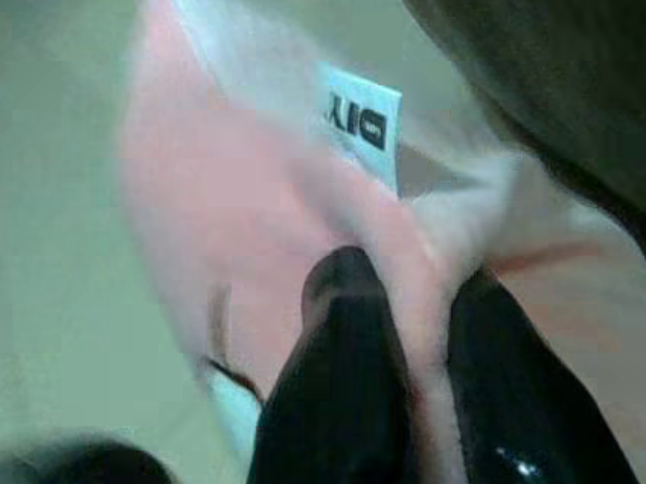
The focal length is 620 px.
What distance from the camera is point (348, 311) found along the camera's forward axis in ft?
0.236

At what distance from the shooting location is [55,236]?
908mm

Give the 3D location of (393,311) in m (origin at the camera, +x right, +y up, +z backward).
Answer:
(0.009, -0.009, -0.076)

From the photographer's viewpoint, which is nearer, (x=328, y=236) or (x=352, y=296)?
(x=352, y=296)

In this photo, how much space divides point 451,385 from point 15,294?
3.063 feet

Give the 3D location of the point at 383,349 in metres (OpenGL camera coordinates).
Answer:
(0.007, -0.012, -0.068)

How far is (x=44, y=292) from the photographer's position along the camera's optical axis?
860mm

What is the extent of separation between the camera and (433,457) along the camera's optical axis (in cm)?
7.0

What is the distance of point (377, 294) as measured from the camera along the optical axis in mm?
74

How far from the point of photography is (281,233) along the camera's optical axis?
12.4 cm

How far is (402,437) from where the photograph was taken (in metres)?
0.062

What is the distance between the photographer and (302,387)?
0.067 m

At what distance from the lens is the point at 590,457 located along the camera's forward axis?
0.060 meters

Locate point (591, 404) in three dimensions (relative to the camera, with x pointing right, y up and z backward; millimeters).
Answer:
(30, -18, -67)

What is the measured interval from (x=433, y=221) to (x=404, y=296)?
0.043ft

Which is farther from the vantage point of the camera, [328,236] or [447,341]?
[328,236]

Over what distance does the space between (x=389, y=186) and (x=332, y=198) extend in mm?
14

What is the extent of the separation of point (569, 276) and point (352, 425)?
0.078 meters
